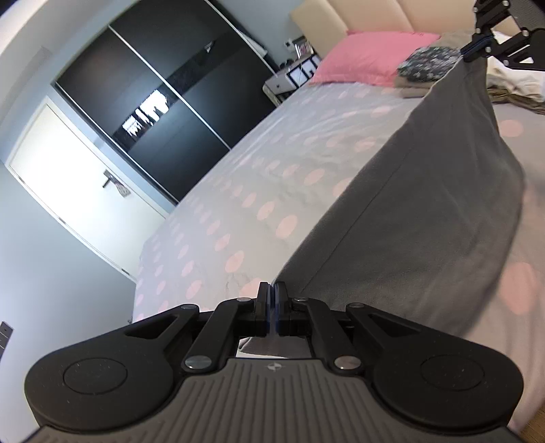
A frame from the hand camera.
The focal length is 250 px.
Depth of the surface at (124, 74) from the viewer in meters?
1.80
How far is the surface at (93, 193) to the surface at (205, 132) in meters?
1.28
I'm trying to tell which is farther from the camera, the surface at (205, 132) or the surface at (353, 130).
surface at (205, 132)
Identify the one closer to the camera: the surface at (128, 67) or the surface at (400, 355).
surface at (400, 355)
Guess how far the surface at (203, 100) is from the lens. (in meters)
2.20
Let me know the depth of the surface at (93, 193). (in meters)
2.01
Determine the distance from the surface at (203, 100) to the surface at (400, 355). (in meters)
2.61
Distance from the surface at (353, 130) to the surface at (128, 67) in meters?
2.30
